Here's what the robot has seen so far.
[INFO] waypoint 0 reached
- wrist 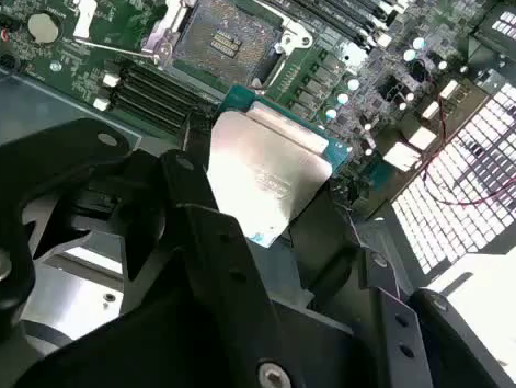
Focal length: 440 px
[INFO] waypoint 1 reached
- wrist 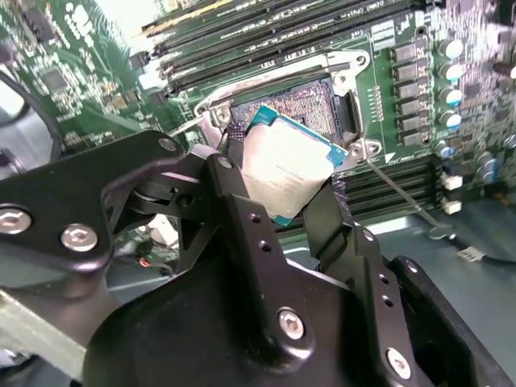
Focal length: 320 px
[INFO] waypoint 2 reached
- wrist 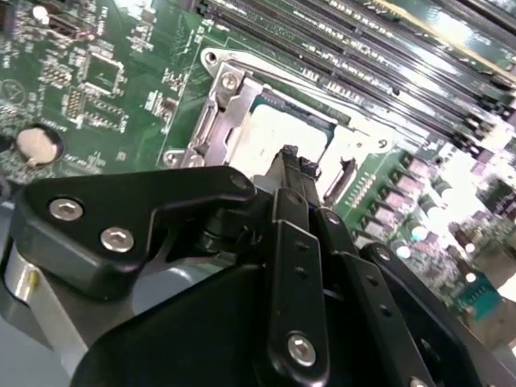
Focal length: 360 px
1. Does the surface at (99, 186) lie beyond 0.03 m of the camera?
yep
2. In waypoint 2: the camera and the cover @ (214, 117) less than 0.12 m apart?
nope
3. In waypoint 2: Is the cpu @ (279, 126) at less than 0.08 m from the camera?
nope
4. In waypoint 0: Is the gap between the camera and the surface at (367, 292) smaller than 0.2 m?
yep
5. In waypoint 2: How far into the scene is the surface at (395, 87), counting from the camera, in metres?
0.168 m
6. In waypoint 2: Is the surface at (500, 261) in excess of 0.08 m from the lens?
yep
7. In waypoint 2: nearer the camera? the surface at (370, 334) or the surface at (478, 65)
the surface at (370, 334)
